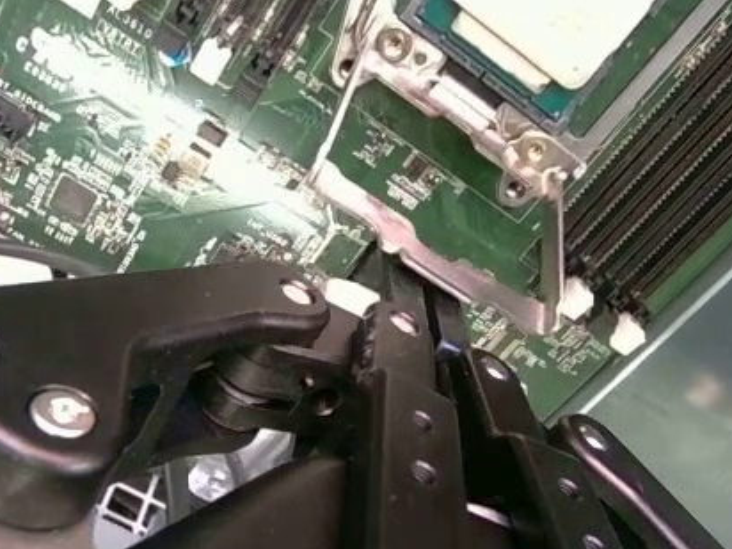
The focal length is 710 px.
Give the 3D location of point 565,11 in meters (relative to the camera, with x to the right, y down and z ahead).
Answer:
(0.047, -0.062, 0.170)

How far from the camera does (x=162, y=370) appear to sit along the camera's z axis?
0.090 meters

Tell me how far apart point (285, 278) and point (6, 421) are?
6.0 centimetres

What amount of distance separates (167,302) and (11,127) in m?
0.123

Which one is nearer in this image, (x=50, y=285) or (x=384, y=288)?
(x=50, y=285)

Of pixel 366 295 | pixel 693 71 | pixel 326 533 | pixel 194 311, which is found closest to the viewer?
pixel 326 533

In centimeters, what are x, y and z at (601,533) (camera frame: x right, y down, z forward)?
(2.9, 3.2, 8.6)

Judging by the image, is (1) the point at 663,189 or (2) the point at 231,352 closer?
(2) the point at 231,352

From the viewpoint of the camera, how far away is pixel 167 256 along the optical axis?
0.682 ft

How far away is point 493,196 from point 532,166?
1.4 centimetres

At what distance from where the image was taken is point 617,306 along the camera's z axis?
200mm

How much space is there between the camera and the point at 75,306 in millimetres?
83

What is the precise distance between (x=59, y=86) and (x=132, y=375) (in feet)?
0.442

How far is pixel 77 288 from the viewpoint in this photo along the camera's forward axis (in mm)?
86

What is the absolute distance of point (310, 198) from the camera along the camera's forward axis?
200 millimetres

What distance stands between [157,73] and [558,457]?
141mm

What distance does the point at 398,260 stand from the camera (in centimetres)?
15.3

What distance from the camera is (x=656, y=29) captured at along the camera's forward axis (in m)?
0.178

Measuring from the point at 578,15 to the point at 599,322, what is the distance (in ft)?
0.265

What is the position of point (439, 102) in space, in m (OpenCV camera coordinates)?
(0.019, -0.044, 0.184)

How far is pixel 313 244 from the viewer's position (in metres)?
0.206

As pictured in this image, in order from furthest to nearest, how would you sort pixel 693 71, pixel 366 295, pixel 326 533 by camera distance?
pixel 693 71, pixel 366 295, pixel 326 533

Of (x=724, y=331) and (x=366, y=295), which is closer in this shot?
(x=366, y=295)
